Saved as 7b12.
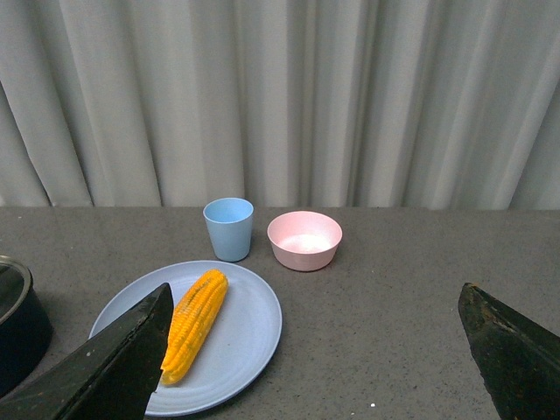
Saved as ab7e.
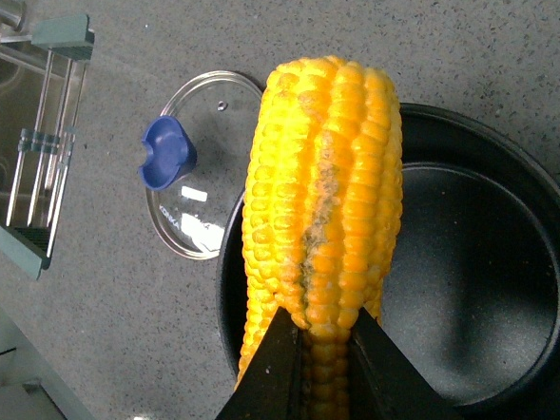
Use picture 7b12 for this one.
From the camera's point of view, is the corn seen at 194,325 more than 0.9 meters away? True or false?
false
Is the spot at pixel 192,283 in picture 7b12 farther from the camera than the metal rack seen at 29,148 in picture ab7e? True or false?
false
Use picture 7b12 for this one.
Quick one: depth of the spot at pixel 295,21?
0.560 meters
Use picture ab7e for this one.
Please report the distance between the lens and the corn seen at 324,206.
0.086 meters
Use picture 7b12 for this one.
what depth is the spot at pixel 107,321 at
0.425 meters
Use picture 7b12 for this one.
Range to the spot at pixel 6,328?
0.351 meters
